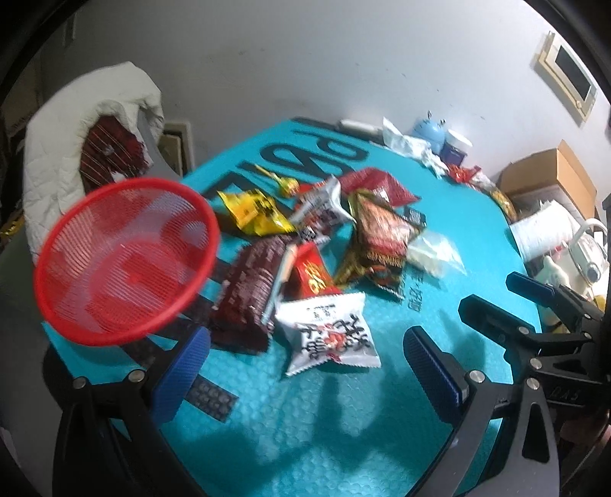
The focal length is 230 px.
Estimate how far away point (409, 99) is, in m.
0.45
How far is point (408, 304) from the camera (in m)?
0.22
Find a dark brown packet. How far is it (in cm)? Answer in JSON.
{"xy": [243, 309], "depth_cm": 15.4}
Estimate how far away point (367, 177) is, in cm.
28.4
